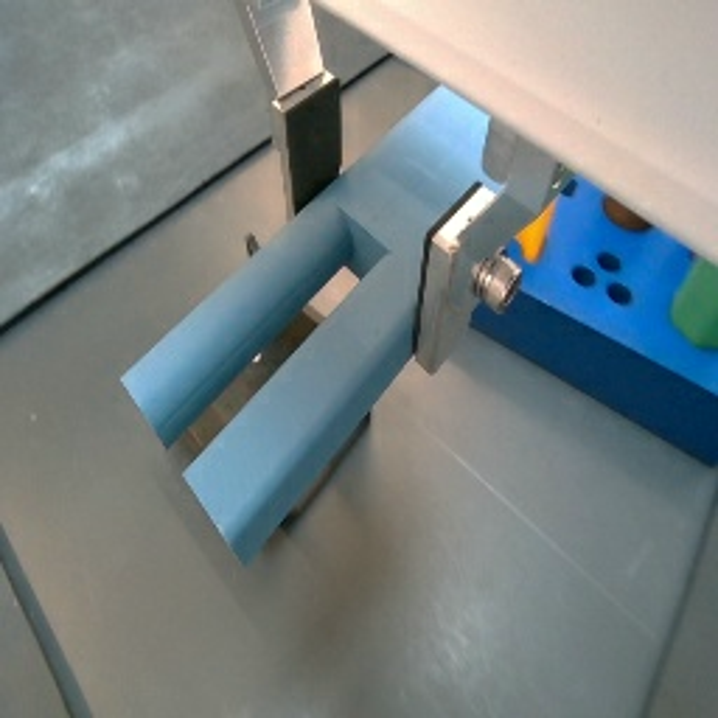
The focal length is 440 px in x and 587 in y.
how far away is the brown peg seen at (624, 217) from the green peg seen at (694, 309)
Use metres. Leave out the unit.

0.090

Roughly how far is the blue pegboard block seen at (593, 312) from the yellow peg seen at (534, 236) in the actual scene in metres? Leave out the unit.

0.061

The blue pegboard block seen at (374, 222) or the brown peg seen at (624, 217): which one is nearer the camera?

blue pegboard block

